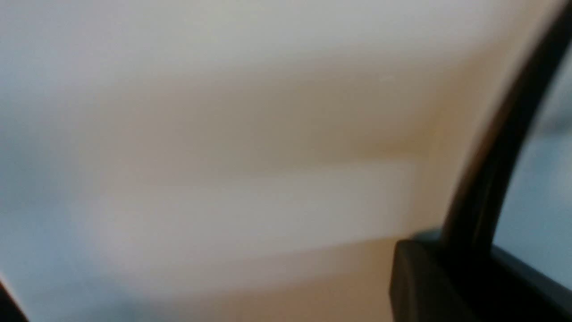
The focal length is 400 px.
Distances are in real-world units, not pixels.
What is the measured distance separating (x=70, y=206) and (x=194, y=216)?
0.034m

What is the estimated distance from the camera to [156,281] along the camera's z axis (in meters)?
0.126

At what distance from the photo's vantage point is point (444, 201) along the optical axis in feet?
0.364

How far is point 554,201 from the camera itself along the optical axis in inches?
4.32

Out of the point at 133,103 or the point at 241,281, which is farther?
the point at 241,281

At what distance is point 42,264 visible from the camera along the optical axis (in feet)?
0.398

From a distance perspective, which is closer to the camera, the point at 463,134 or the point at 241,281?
the point at 463,134

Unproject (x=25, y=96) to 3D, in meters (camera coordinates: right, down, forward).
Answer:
(-0.067, -0.018, 0.102)

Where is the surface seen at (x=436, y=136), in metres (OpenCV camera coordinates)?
(0.036, -0.008, 0.104)

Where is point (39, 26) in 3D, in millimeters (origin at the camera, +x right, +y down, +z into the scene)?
(-60, -33, 95)

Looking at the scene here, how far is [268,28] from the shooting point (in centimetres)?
9.6

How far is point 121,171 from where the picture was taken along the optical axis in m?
0.112

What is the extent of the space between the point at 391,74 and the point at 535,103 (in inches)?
1.43

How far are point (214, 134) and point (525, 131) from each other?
80 millimetres

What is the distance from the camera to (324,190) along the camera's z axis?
11.1 centimetres

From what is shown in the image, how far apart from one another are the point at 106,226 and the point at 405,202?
86 millimetres

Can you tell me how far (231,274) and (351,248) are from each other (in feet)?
0.122

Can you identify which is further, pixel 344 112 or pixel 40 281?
pixel 40 281

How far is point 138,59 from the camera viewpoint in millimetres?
99

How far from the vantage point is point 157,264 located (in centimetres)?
12.3

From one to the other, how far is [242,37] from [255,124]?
0.021m
